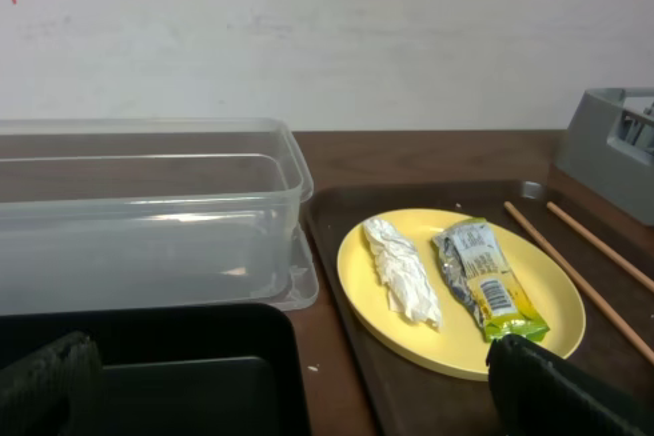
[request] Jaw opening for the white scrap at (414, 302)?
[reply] The white scrap at (414, 302) has a width of 1.4 inches.
